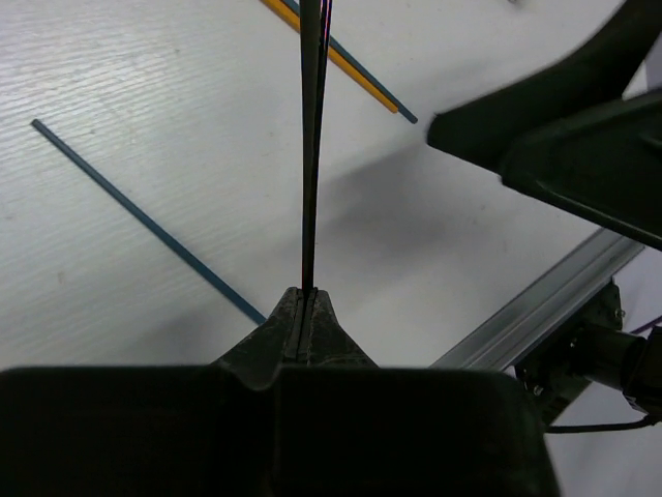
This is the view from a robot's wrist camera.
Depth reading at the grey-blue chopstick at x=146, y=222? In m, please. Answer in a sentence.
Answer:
The camera depth at the grey-blue chopstick at x=146, y=222 is 0.226 metres.
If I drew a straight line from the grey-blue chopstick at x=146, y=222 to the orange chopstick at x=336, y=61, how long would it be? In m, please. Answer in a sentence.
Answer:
The grey-blue chopstick at x=146, y=222 and the orange chopstick at x=336, y=61 are 0.164 metres apart.
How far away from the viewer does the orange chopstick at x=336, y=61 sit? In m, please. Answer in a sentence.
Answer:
The range from the camera to the orange chopstick at x=336, y=61 is 0.276 metres.
